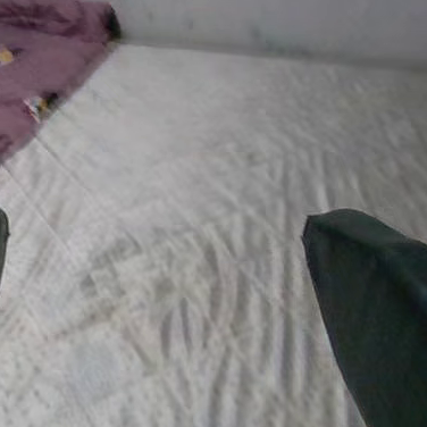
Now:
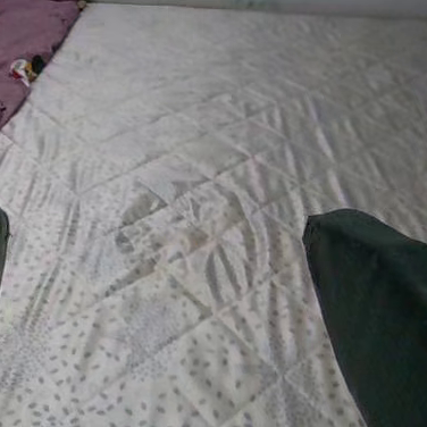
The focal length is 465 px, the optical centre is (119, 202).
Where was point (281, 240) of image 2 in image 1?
[250, 300]
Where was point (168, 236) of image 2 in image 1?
[135, 284]
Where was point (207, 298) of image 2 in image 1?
[155, 353]
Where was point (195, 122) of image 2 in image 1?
[194, 168]
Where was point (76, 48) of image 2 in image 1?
[95, 87]
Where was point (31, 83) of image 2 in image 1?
[42, 119]
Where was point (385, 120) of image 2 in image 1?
[398, 181]
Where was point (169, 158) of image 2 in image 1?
[157, 204]
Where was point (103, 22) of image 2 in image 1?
[129, 63]
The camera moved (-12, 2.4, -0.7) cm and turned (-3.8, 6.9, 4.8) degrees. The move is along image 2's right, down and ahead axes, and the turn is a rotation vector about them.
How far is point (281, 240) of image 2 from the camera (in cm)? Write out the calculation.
Match in image 1: (250, 300)
Lens distortion: small
Corrected for the turn = (250, 300) rotated by (3.8, -6.9, -4.8) degrees = (196, 257)
Parallax in x = 196 - 281 = -85 px
Pixels from centre = 196 - 119 = 77 px
Depth = (focal length * move right - pixels from centre * move ahead) / parallax = (465 * (-12) - 77 * (-0.7)) / (-85) = (-5580 - (-53.9)) / (-85) = -5526.1 / (-85) = 65.0 cm
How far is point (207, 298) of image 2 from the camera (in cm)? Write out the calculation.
Match in image 1: (155, 353)
Lens distortion: small
Corrected for the turn = (155, 353) rotated by (3.8, -6.9, -4.8) degrees = (110, 318)
Parallax in x = 110 - 207 = -97 px
Pixels from centre = 110 - 119 = -9 px
Depth = (focal length * move right - pixels from centre * move ahead) / parallax = (465 * (-12) - (-9) * (-0.7)) / (-97) = (-5580 - 6.3) / (-97) = -5586.3 / (-97) = 57.6 cm
